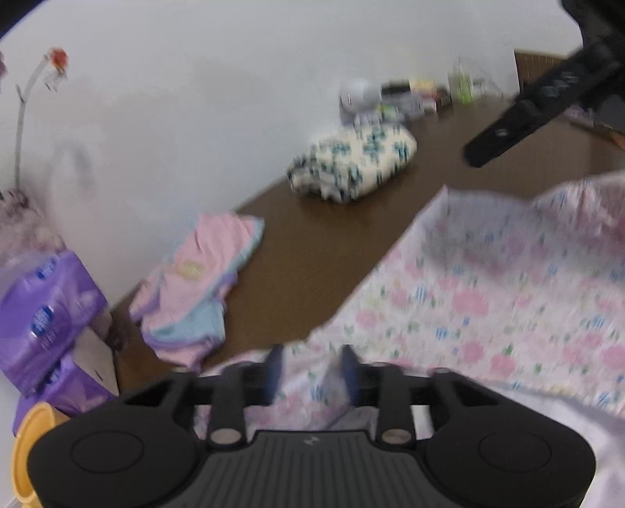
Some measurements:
From the lens, pixel (408, 273) is about 22.1 cm away.
The range from the camera to pixel (359, 272) is 26.2 cm.
As the crow flies, pixel (408, 273) to pixel (359, 272) is 5.2 cm.
From where the picture was taken, pixel (324, 371) is about 17.3 cm away.
The camera is separated from pixel (309, 238) by 33.4 cm.
In this image, the depth of pixel (109, 138) is roughly 32.4 cm.
